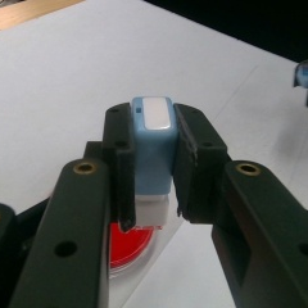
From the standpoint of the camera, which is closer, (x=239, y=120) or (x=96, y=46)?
(x=239, y=120)

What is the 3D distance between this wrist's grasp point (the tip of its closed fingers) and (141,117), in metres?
0.011

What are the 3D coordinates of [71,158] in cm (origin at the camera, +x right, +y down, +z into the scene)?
(-7.1, 0.4, 23.3)

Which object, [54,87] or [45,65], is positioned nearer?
[54,87]

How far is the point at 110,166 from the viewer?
0.082 metres

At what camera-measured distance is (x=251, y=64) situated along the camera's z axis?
41.5 cm

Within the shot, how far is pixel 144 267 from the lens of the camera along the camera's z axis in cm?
18.5

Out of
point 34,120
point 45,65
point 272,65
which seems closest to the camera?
point 34,120

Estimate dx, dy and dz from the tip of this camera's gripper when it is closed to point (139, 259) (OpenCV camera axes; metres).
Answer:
(-0.006, 0.076, 0.080)

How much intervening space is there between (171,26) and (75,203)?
1.470 feet

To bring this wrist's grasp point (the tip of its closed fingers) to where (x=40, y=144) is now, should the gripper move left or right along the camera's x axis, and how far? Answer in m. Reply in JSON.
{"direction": "left", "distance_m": 0.096}

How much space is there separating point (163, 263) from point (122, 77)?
22.0 cm

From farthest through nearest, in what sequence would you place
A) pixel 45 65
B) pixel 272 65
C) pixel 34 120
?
pixel 272 65 > pixel 45 65 > pixel 34 120

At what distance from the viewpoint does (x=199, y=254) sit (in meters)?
0.200

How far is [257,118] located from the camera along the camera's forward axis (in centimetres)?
32.5

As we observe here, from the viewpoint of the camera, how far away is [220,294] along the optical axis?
18.4 centimetres

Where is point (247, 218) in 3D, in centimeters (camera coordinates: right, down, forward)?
(2.1, 1.5, 6.6)

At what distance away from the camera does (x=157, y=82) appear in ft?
1.101

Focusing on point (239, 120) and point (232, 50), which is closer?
point (239, 120)

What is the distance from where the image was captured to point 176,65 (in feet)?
1.215

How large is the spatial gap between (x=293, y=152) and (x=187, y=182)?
0.248m

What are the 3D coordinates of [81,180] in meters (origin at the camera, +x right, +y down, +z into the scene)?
(-0.019, 0.007, 0.071)

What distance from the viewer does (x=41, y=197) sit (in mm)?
204

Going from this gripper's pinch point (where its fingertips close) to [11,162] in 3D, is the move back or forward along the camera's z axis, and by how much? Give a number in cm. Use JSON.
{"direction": "forward", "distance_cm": 11.0}

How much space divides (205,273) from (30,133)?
184 millimetres

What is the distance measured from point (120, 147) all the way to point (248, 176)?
0.037m
